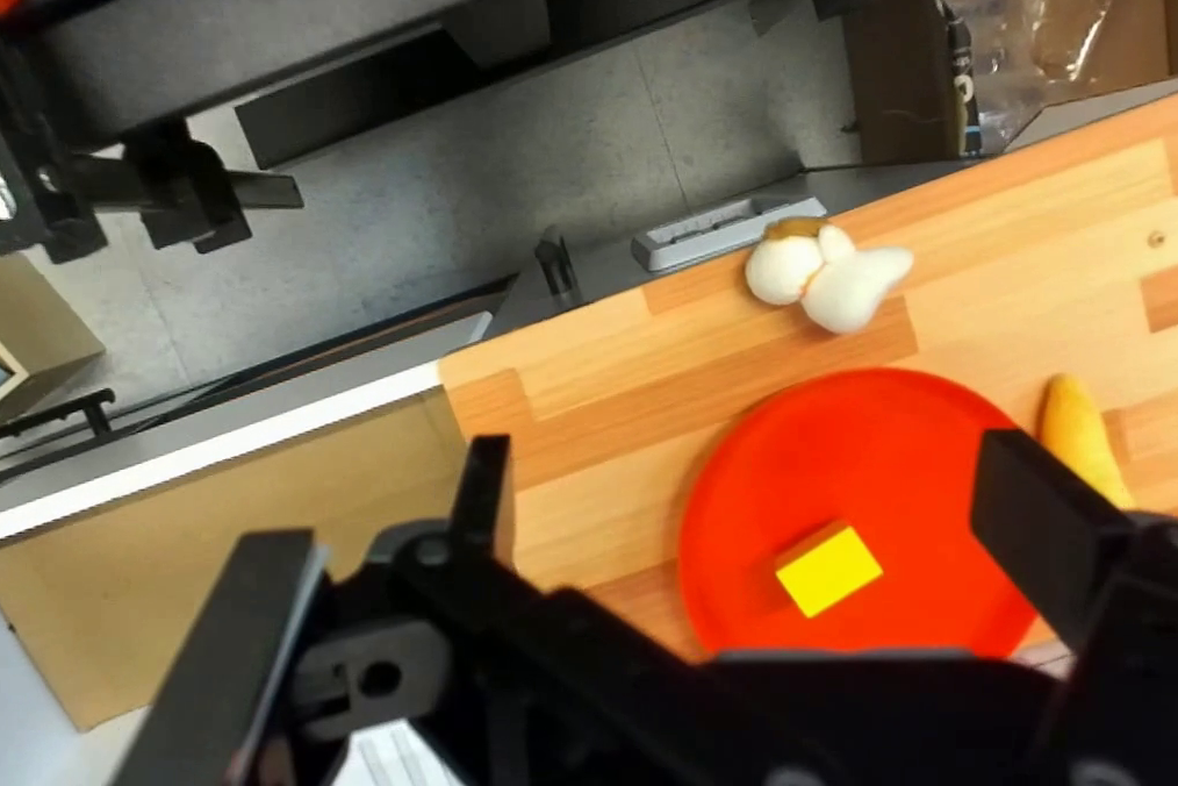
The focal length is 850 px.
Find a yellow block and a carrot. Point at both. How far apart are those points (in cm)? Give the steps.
Yellow block: pixel (831, 567), depth ≈ 42.1 cm
Carrot: pixel (1083, 437), depth ≈ 41.8 cm
Offset in the image plane ≈ 13.9 cm
Depth offset = 42.1 - 41.8 = 0.3 cm
Total distance = √(offset in the image plane² + depth offset²) = √(13.9² + 0.3²) = 13.9 cm
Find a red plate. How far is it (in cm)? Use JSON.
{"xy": [882, 437], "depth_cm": 43.2}
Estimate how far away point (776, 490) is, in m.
0.436
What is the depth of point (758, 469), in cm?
43.4
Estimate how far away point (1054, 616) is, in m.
0.135
